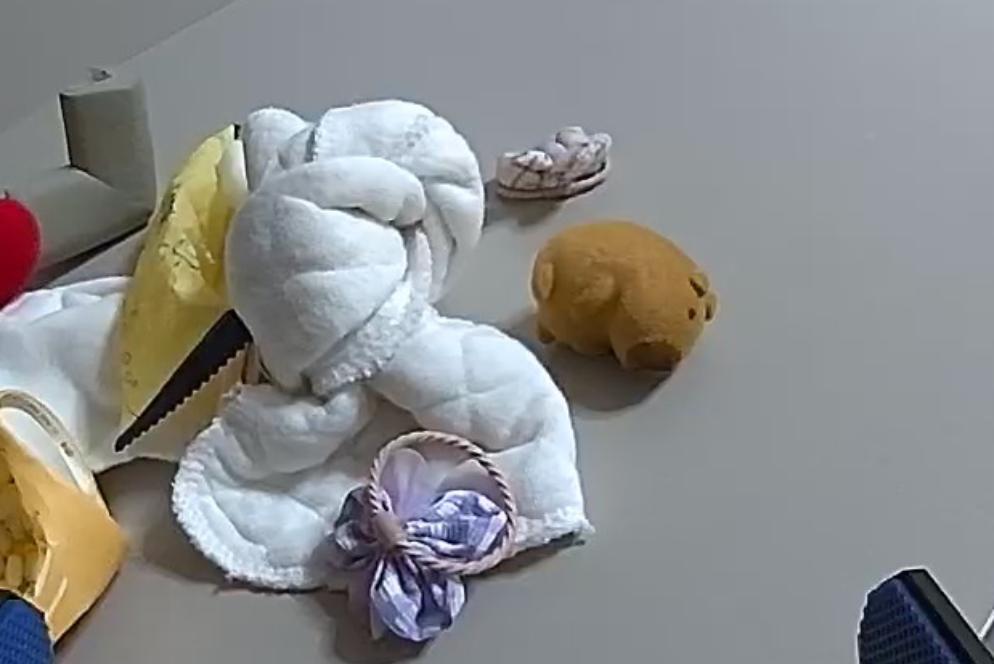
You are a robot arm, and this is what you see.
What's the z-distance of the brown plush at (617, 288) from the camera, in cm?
24 centimetres
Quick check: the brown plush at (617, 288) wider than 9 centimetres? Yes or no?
no
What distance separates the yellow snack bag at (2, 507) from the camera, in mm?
205 millimetres
